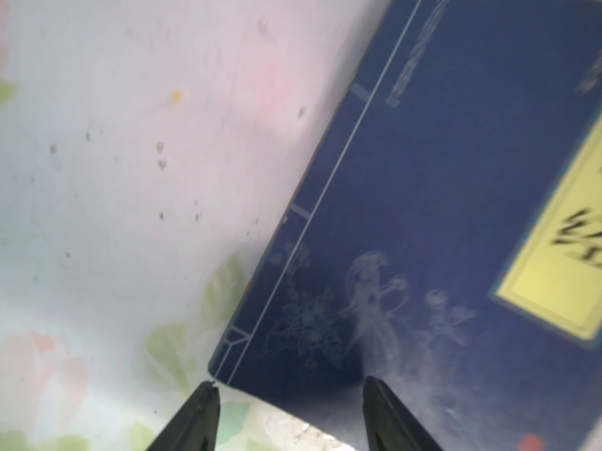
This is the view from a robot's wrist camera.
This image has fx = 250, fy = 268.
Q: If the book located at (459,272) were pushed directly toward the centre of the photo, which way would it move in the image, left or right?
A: Left.
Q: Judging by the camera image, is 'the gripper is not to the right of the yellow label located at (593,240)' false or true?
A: True.
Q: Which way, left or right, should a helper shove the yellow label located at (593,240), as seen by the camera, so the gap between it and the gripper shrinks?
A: Left.
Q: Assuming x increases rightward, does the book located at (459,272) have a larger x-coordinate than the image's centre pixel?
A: Yes.
